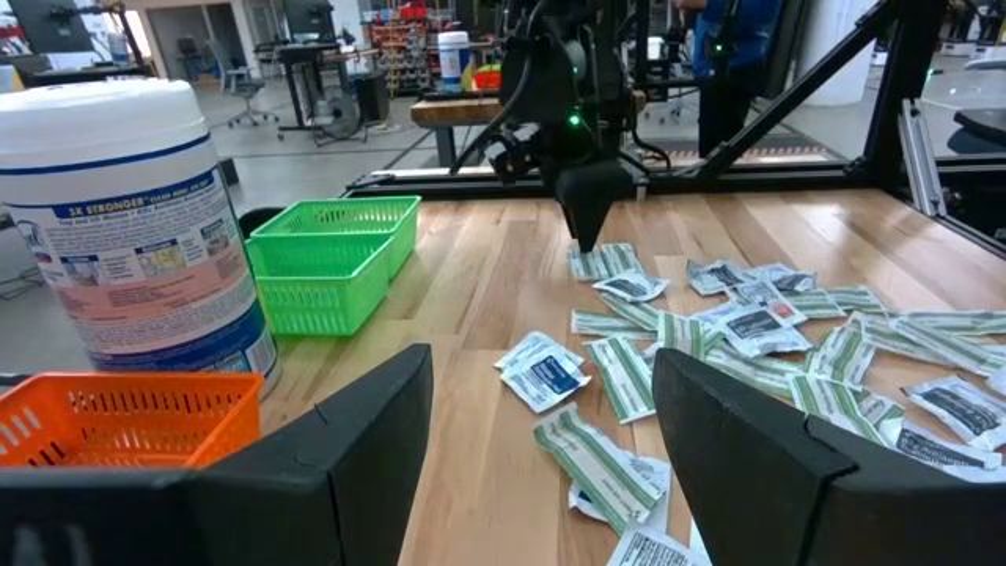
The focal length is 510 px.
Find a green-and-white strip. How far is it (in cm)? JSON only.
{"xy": [623, 496], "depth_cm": 27.4}
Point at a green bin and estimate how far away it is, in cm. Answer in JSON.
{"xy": [382, 214], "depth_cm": 61.8}
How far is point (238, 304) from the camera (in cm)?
33.5
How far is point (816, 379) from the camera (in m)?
0.344
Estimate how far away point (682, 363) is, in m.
0.096
